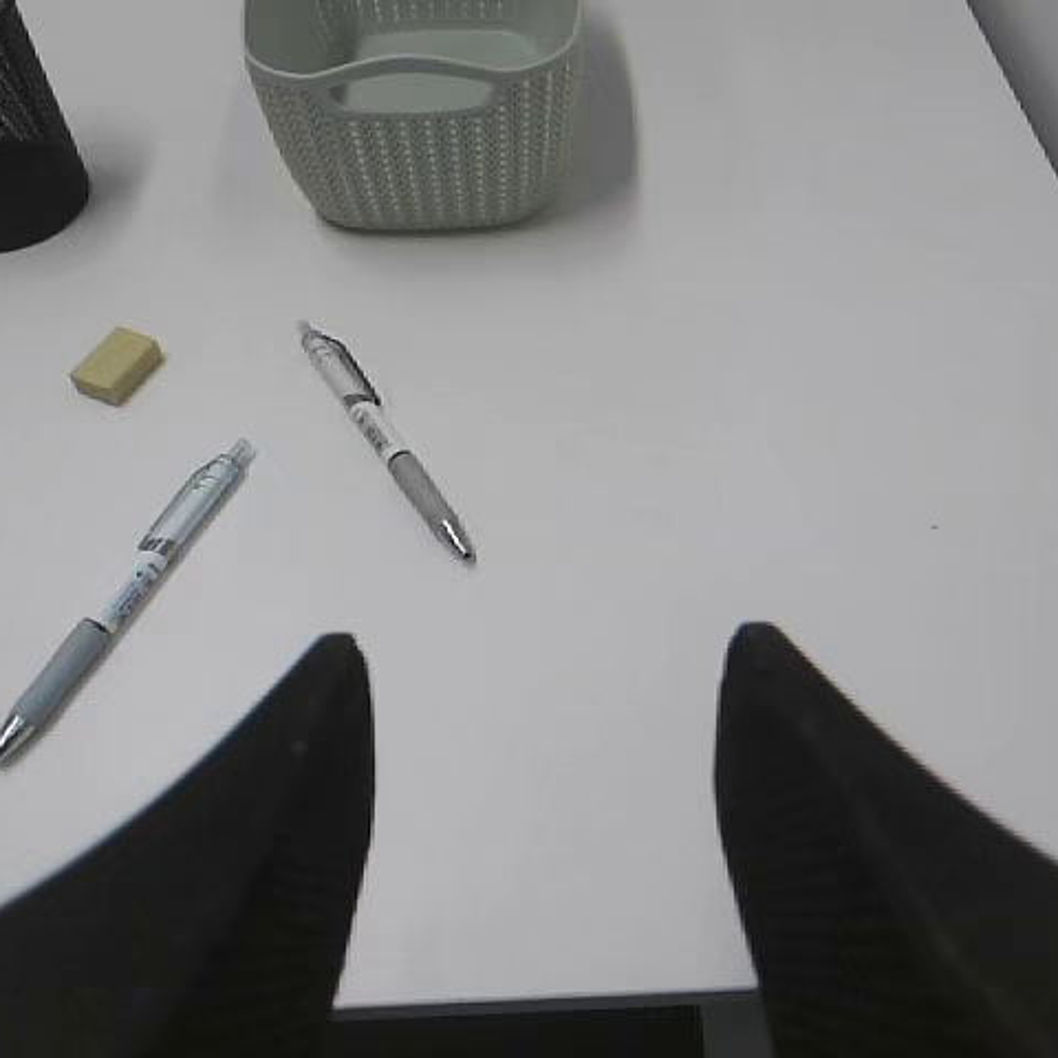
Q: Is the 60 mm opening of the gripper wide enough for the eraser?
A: Yep.
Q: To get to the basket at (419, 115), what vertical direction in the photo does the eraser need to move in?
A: Up.
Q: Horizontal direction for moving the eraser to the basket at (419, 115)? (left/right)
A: Right.
